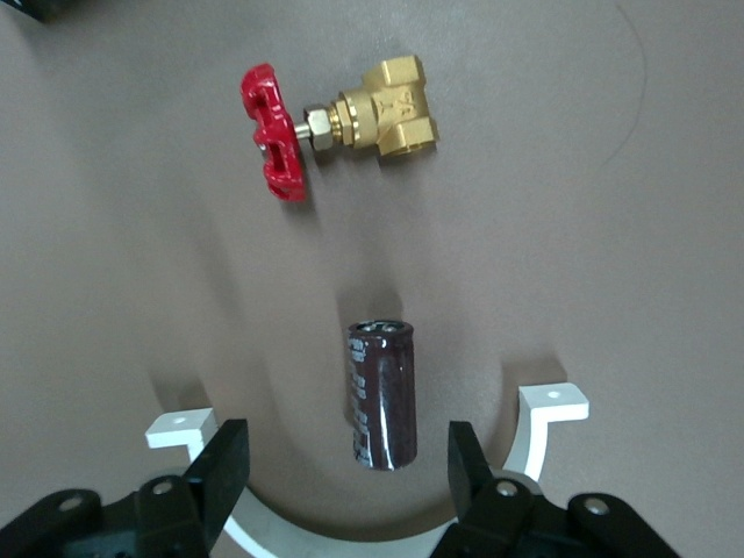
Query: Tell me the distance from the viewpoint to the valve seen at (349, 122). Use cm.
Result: 17.5cm
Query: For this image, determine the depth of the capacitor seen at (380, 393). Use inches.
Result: 7.4in
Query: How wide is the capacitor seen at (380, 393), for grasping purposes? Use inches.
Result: 1.0in
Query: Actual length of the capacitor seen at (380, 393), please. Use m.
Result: 0.064m
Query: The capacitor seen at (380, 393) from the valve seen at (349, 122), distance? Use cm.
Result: 11.0cm
